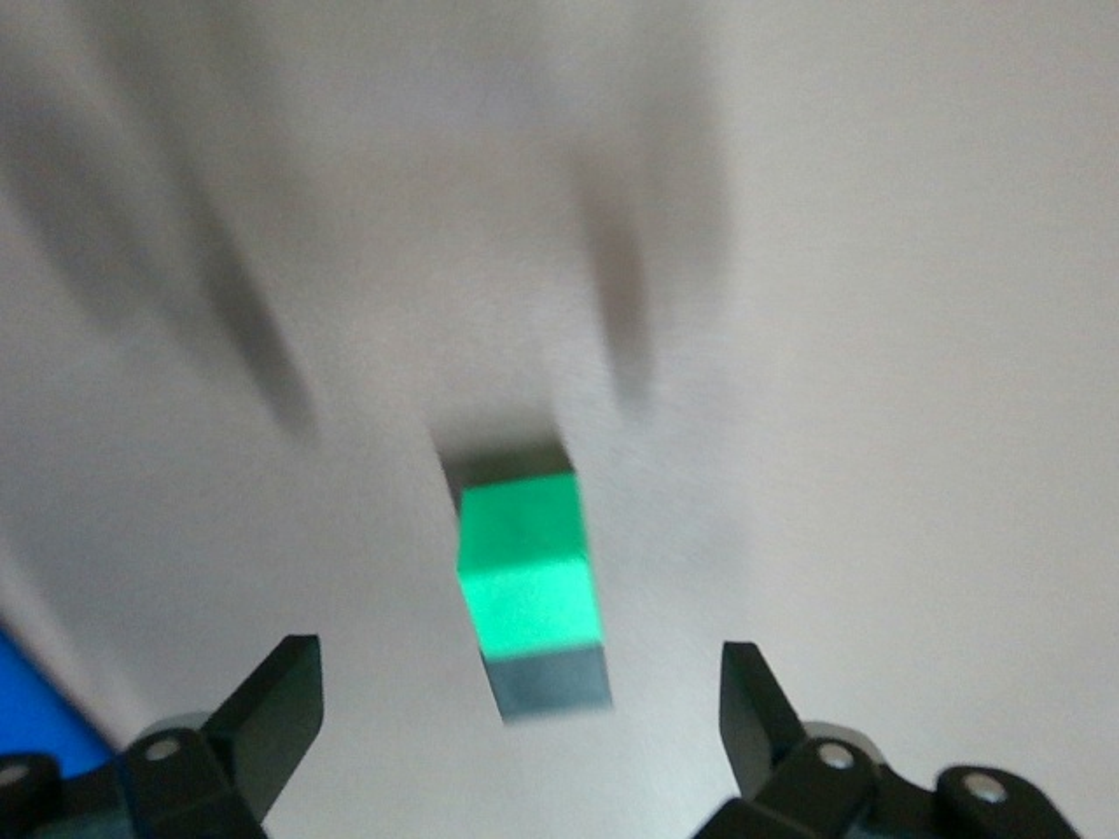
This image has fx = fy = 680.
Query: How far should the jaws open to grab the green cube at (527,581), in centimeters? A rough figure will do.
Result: 3 centimeters
